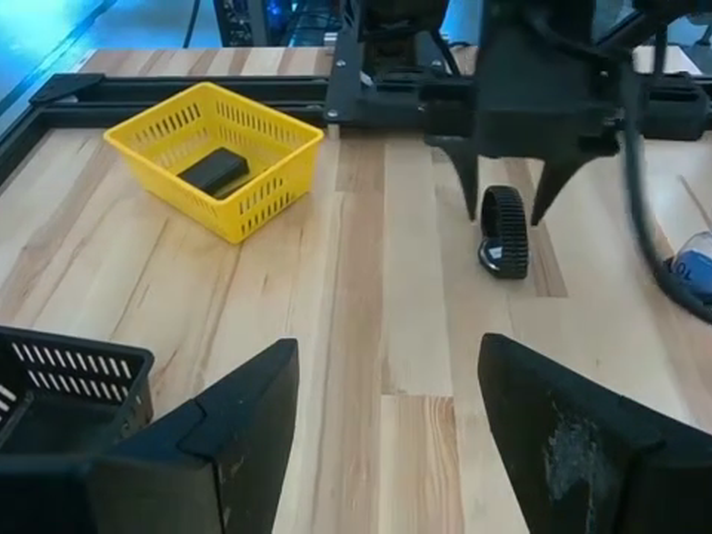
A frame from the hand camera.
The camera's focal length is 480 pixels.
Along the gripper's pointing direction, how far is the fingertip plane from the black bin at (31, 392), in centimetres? 15.3cm
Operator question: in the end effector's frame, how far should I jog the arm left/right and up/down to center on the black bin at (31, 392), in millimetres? 207mm to the left; 115mm down
